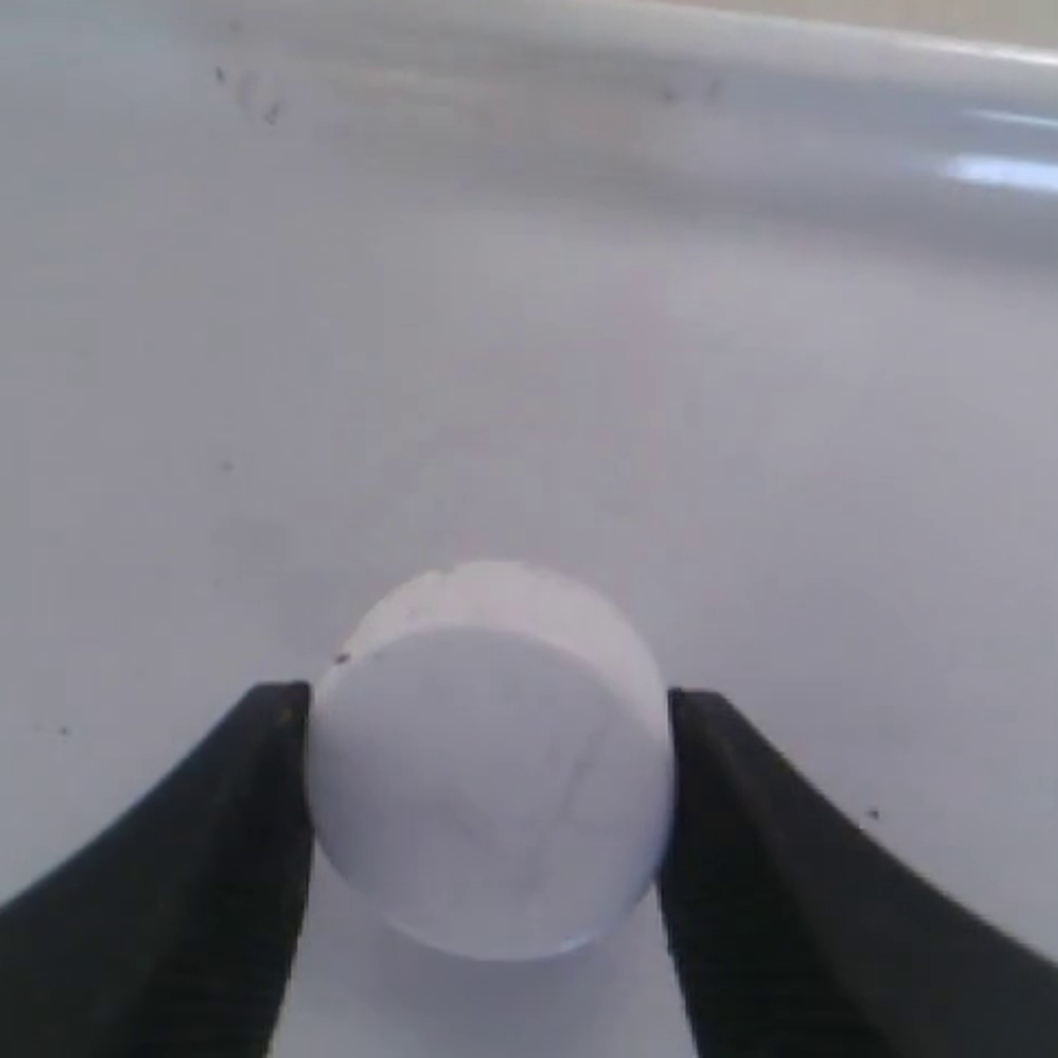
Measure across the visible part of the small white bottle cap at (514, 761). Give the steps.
Physical span ≈ 3.6 cm
Edges: (307, 761), (673, 761)
Span in the image = 673 − 307 = 366 px
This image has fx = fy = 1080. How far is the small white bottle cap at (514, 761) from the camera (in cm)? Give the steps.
Distance = focal length × physical span ÷ span in the image = 1080 × 3.6 ÷ 366 = 10.6 cm
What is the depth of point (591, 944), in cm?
7.1
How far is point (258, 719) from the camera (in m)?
0.103
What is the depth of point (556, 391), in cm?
13.4
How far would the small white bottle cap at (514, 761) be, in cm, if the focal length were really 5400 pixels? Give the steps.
Distance = focal length × physical span ÷ span in the image = 5400 × 3.6 ÷ 366 = 53.1 cm
